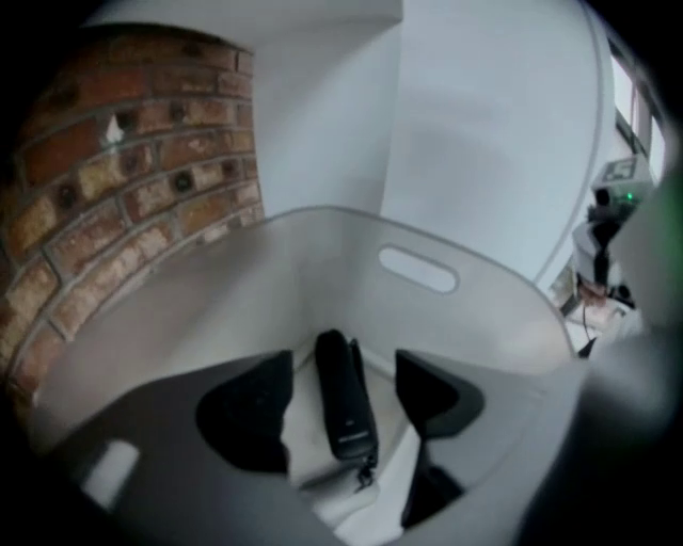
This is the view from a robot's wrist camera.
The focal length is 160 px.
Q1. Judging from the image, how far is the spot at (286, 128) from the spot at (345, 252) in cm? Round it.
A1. About 23cm.

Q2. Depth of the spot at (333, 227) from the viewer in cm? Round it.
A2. About 17cm.

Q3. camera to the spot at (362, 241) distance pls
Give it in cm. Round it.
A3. About 17cm.

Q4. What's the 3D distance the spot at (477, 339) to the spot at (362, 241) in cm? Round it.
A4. About 16cm.

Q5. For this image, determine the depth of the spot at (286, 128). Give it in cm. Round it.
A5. About 20cm.

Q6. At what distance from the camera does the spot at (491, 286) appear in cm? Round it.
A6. About 11cm.

